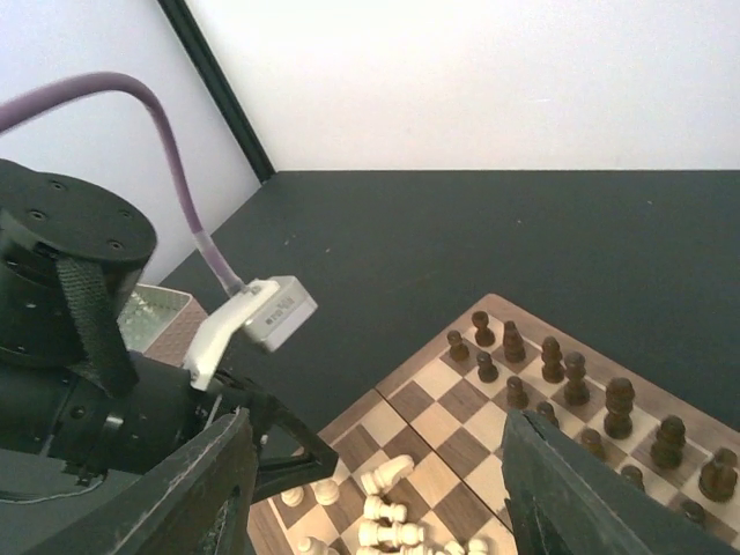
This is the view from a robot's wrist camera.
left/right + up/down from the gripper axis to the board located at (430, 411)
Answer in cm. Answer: right 4.5 cm; down 17.8 cm
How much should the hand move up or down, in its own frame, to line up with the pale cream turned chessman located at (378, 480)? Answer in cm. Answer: down 19.3 cm
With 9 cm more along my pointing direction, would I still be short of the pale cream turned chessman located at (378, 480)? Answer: yes
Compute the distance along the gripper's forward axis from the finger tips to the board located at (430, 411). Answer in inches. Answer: around 8.1 in
